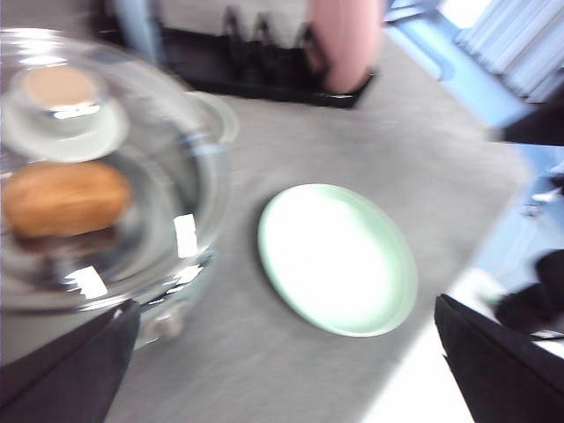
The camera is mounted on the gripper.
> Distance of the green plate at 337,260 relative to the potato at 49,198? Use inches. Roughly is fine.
13 inches
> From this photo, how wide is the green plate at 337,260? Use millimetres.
217 millimetres
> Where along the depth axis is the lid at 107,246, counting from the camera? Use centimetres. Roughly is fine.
37 centimetres
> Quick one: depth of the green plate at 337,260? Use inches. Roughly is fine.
20 inches
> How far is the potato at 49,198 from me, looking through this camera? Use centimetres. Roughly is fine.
30 centimetres
